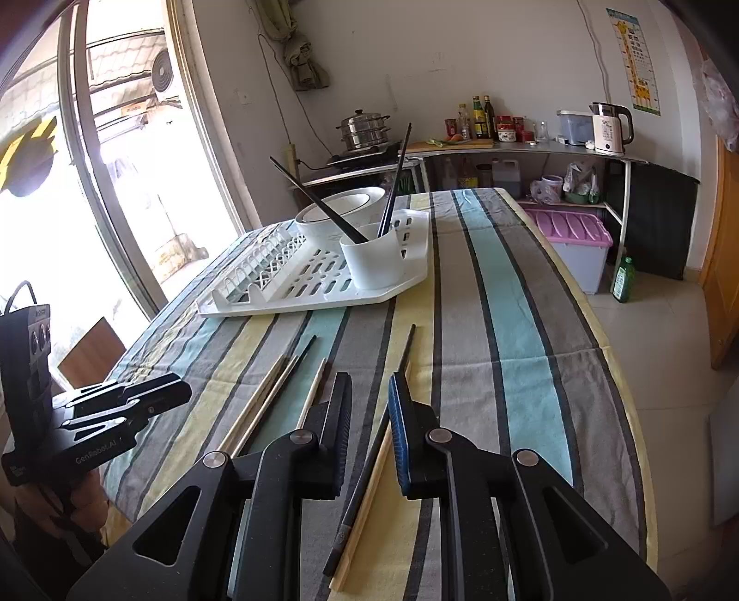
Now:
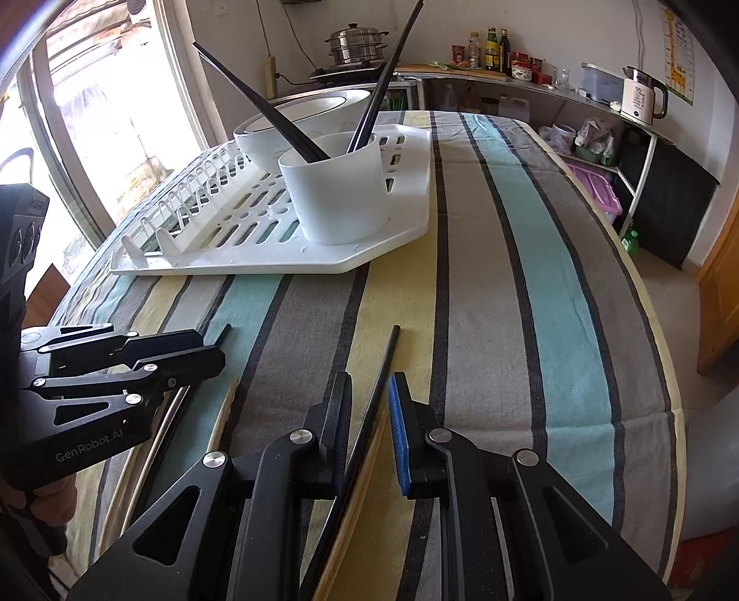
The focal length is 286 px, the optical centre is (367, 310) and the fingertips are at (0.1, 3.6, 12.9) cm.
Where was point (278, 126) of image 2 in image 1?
[334, 219]
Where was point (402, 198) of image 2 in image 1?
[411, 260]
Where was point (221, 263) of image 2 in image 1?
[301, 303]
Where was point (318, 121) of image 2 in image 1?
[356, 215]
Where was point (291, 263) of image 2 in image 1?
[349, 299]
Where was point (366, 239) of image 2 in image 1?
[392, 285]
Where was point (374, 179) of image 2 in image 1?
[395, 251]
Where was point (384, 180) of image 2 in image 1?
[400, 251]
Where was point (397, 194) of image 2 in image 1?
[408, 258]
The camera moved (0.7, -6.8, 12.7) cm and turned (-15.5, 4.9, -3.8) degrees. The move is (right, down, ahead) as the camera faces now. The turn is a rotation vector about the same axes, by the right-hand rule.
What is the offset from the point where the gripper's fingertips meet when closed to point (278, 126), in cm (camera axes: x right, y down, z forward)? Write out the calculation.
Match in image 1: (334, 219)
Lens distortion: too large to triangulate
Estimated depth ≈ 16.6 cm
Right of the camera ≈ -6.4 cm
Down from the camera ≈ -13.2 cm
Offset = (right, down, depth) − fingertips = (-6.4, -13.2, 16.6) − (0.1, 3.6, 12.9) = (-6.5, -16.8, 3.7) cm
Is that point where the fingertips would close? no
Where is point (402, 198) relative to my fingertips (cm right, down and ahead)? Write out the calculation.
Match in image 1: (411, 260)
Lens distortion: too large to triangulate
Estimated depth ≈ 20.7 cm
Right of the camera ≈ 2.7 cm
Down from the camera ≈ -8.7 cm
Offset = (right, down, depth) − fingertips = (2.7, -8.7, 20.7) − (0.1, 3.6, 12.9) = (2.6, -12.3, 7.8) cm
Is that point where the fingertips would close? no
